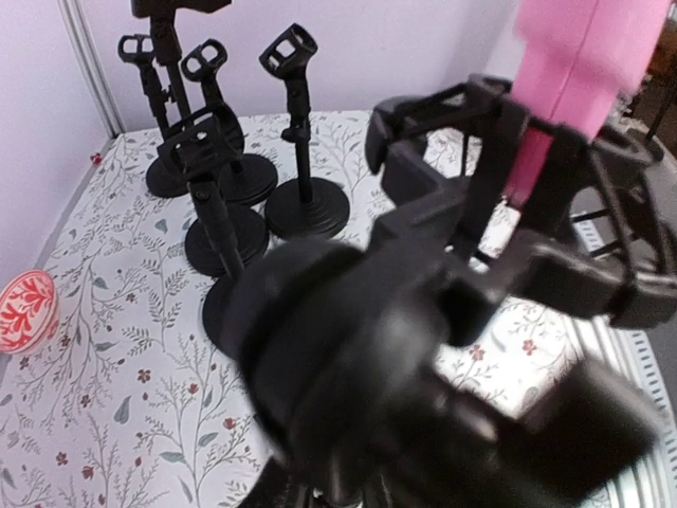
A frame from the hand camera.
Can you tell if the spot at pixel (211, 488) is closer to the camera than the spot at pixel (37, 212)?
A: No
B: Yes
B

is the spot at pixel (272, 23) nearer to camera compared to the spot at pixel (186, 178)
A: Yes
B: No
B

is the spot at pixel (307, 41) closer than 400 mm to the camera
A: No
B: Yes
B

